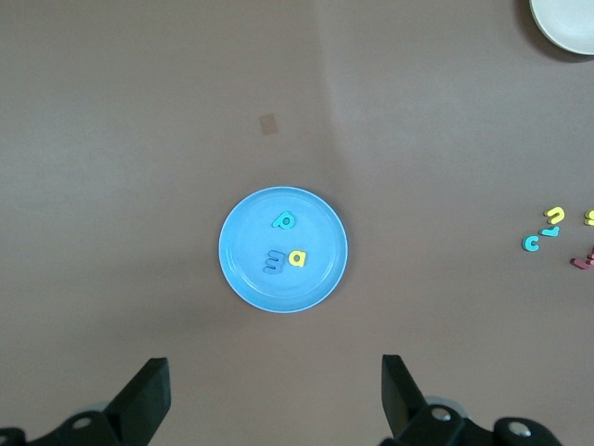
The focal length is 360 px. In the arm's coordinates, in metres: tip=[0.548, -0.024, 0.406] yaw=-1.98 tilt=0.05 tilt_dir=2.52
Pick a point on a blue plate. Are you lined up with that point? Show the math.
Blue plate: at (251, 280)
Where the gripper would land: (296, 230)
Gap right in the image ≈ -0.072 m
Gap up in the image ≈ -0.078 m
Image right, in the arm's axes = (cos(yaw), sin(yaw)) = (cos(-1.98), sin(-1.98)) = (-0.398, -0.917)
Image up, in the arm's axes = (-sin(yaw), cos(yaw)) = (0.917, -0.398)
Move = gap right · image right + gap up · image up = -0.072 · (-0.398, -0.917) + (-0.078) · (0.917, -0.398) = (-0.043, 0.097) m
New position = tip + move = (0.548, -0.024) + (-0.043, 0.097) = (0.505, 0.073) m
Length of the move = √((-0.043)² + 0.097²) = 0.106 m
Lined up (within 0.02 m)? 0.106 ≥ 0.02, so no
